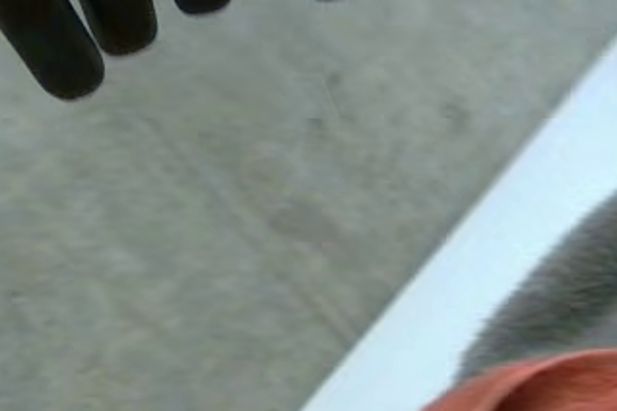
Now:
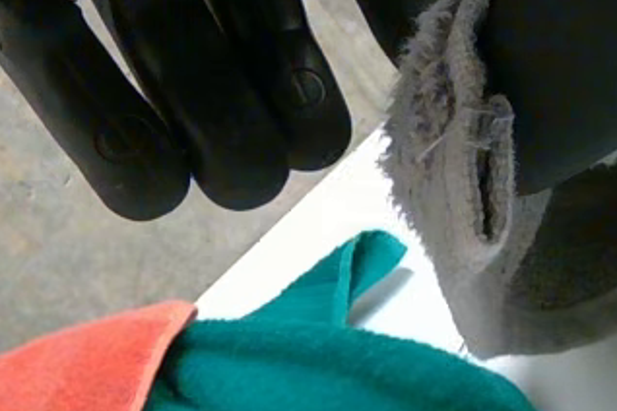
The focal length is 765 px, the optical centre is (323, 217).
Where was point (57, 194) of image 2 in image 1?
out of view
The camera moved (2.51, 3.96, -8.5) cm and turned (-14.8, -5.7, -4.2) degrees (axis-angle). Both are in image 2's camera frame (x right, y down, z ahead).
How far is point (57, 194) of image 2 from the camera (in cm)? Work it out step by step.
In image 1: out of view, so can't triangulate
Depth ≈ 61.3 cm
